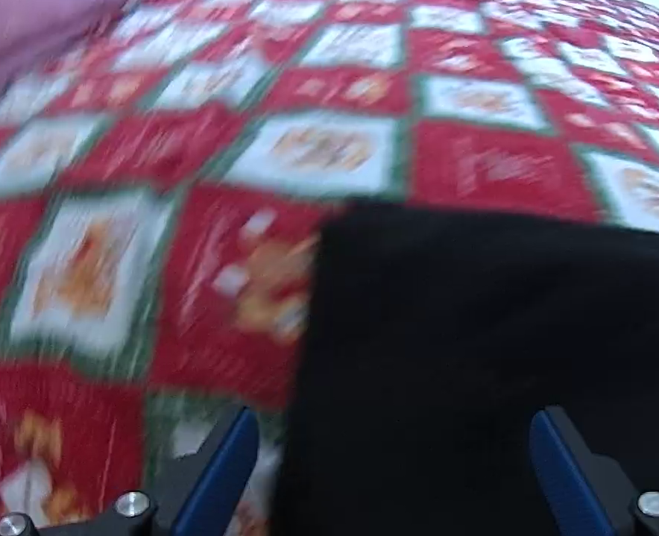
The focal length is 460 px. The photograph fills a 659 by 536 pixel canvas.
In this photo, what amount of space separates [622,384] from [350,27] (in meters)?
0.423

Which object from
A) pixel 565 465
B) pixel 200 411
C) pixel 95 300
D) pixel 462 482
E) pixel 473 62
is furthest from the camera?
pixel 473 62

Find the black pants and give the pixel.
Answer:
(592,382)

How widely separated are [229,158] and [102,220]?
2.78 inches

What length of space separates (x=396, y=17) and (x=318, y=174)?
1.166 ft

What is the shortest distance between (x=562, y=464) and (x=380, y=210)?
0.105 meters

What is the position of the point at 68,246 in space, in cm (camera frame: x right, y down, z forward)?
(-12.0, -1.1, 18.5)

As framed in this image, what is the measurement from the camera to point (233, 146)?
23.3cm

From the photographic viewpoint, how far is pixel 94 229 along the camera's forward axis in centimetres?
19.0

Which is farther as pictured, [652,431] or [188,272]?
[188,272]

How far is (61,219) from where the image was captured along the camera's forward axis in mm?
197

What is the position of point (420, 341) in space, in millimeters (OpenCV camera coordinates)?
(28, 23, 137)

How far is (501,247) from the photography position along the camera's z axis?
0.475ft

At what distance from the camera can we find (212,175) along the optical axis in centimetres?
21.2

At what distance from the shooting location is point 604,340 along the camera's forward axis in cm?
13.0

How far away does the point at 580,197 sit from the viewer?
0.206 m

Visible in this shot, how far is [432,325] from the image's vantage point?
0.453 ft

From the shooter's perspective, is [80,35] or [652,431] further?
[80,35]
